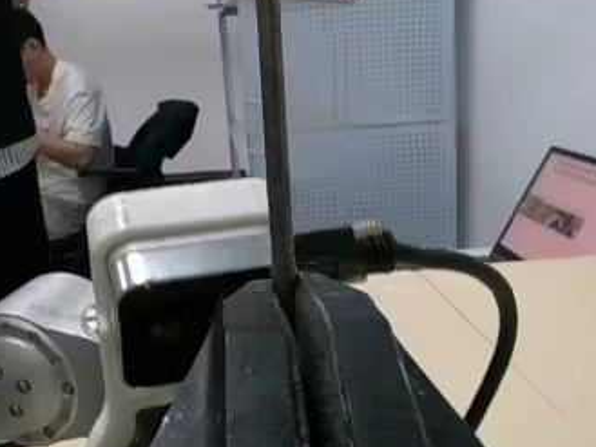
### Who's farther from the camera here, point (x=0, y=413) or point (x=191, y=228)?
point (x=0, y=413)

### Depth comparison between point (x=13, y=335) and point (x=113, y=357): which is farther?
point (x=13, y=335)

### Point (x=437, y=297) is how far from point (x=538, y=194)? No need to be exact.
67 cm

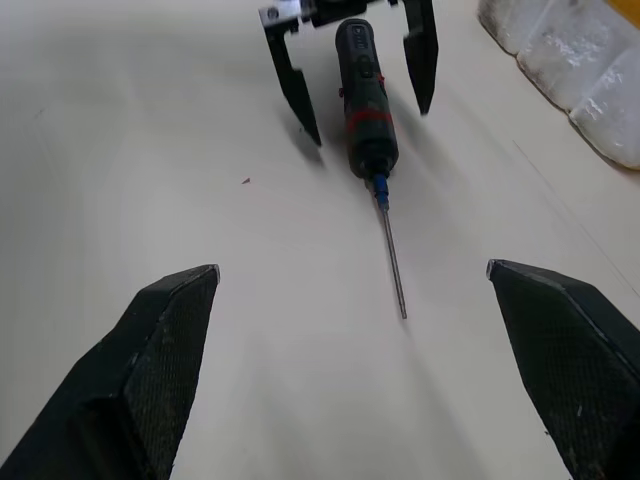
### Who's farther from the camera here, point (x=171, y=459) or the electric screwdriver @ (x=363, y=94)?
the electric screwdriver @ (x=363, y=94)

### Depth comparison between point (x=552, y=179) and point (x=451, y=415): which is farther?
point (x=552, y=179)

### The electric screwdriver @ (x=363, y=94) is how far from point (x=171, y=459)? No need to be exact.
26 cm

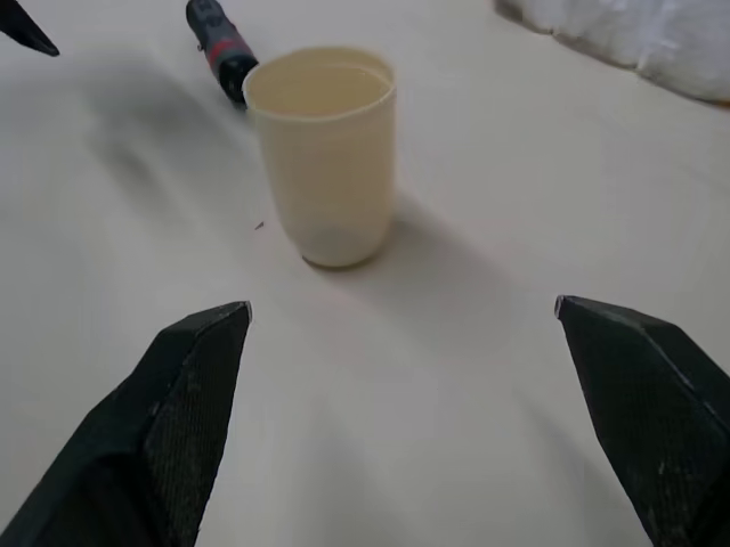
### Who's farther from the camera here, point (x=132, y=178) or the cup @ (x=323, y=147)?
point (x=132, y=178)

### Depth comparison between the screwdriver @ (x=220, y=47) and point (x=384, y=242): which is farther?
the screwdriver @ (x=220, y=47)

### Point (x=132, y=178) is how far from the screwdriver @ (x=220, y=47)? No need to be exact.
12 cm

